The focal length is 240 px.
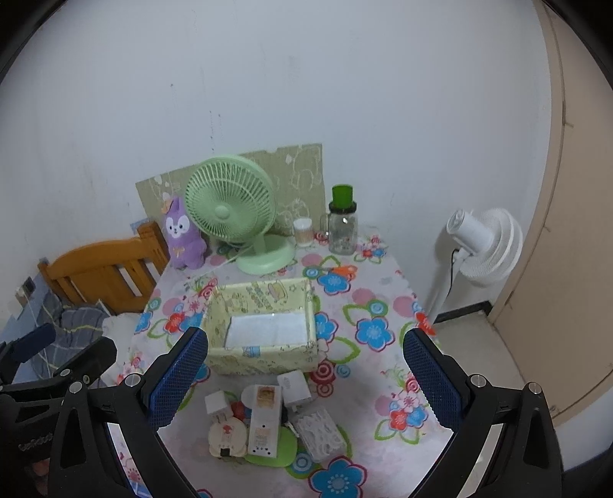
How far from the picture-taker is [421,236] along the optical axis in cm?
80.5

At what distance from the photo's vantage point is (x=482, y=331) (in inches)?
43.19

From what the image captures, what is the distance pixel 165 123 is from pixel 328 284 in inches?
24.79

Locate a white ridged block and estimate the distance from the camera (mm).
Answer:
(320, 431), 286 mm

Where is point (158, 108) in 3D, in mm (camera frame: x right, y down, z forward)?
(-408, -426, 458)

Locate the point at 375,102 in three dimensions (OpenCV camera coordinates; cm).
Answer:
(19.3, -43.6, 51.8)

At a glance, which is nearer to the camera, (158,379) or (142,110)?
(158,379)

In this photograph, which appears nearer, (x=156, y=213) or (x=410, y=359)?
(x=410, y=359)

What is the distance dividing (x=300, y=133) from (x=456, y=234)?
1.820ft

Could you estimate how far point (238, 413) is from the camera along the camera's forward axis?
334 millimetres

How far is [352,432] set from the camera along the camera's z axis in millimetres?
293

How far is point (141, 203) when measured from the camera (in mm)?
624

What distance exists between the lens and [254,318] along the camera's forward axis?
487mm

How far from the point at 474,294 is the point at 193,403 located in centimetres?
141.6

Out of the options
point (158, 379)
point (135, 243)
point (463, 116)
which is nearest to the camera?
point (158, 379)

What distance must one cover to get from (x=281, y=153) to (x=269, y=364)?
525mm

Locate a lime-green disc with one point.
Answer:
(286, 446)

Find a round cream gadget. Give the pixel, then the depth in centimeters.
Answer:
(227, 437), 28.7 centimeters

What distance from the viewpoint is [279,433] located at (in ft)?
0.94

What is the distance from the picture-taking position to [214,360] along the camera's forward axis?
346mm
